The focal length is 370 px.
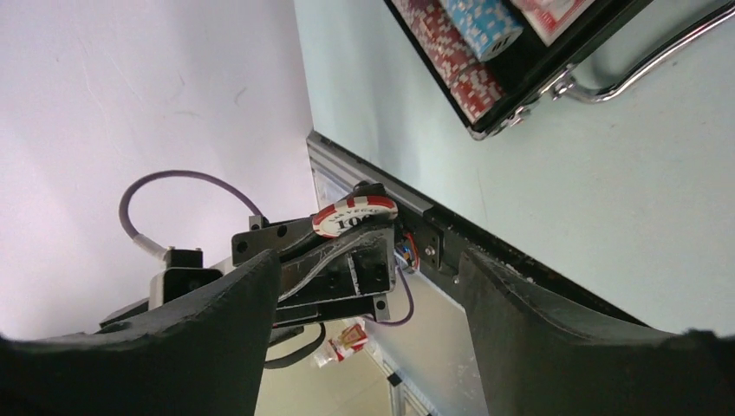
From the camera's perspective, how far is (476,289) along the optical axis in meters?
0.124

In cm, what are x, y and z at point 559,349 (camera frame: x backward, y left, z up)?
(-6.8, -3.5, -2.6)

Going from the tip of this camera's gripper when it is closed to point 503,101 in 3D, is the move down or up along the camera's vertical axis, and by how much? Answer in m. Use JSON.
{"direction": "up", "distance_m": 0.105}

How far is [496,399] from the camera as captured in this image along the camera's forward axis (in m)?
0.106

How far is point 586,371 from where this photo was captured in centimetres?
6.0

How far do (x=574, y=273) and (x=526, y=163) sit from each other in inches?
4.56

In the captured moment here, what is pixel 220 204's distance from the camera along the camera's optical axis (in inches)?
29.46

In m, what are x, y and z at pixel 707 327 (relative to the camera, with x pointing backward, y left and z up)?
(-0.277, -0.253, -0.089)

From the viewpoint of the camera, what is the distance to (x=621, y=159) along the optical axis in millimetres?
283

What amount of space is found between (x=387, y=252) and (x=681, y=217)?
0.222 metres

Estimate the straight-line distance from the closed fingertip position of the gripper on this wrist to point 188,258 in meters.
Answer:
0.162

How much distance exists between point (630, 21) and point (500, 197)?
0.639 ft

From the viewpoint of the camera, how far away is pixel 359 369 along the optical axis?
963 mm

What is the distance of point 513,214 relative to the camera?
0.396m

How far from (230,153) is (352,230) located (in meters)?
0.604

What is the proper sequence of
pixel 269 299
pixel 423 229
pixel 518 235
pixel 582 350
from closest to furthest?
pixel 582 350
pixel 269 299
pixel 518 235
pixel 423 229

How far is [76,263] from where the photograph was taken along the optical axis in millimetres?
643

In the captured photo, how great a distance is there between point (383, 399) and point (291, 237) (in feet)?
2.782

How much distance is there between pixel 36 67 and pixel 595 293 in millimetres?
741

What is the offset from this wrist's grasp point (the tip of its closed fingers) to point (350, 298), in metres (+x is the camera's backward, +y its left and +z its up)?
(-0.096, 0.013, -0.041)

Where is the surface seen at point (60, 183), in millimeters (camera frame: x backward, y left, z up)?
(-577, 486, 40)

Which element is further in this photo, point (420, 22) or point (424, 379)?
point (424, 379)

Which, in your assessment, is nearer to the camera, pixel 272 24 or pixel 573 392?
pixel 573 392

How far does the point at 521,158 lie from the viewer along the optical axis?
0.361 m

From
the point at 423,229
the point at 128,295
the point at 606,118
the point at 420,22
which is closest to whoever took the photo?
the point at 606,118

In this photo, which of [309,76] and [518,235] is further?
[309,76]

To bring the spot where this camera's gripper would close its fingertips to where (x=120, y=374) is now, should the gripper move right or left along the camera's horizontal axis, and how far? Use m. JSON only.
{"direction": "left", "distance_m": 0.037}
